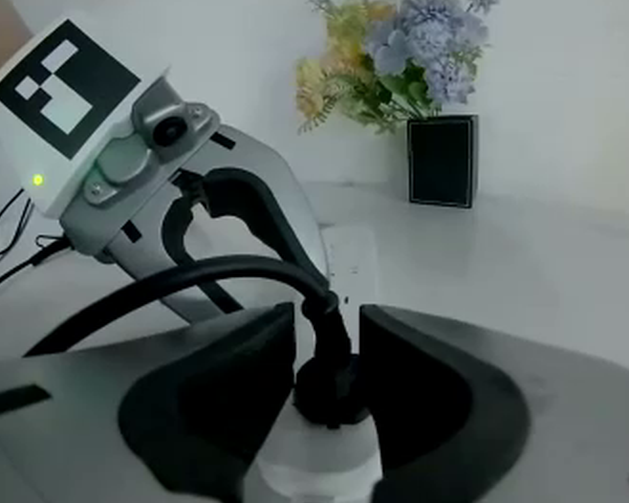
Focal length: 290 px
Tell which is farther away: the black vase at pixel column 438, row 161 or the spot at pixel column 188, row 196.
the black vase at pixel column 438, row 161
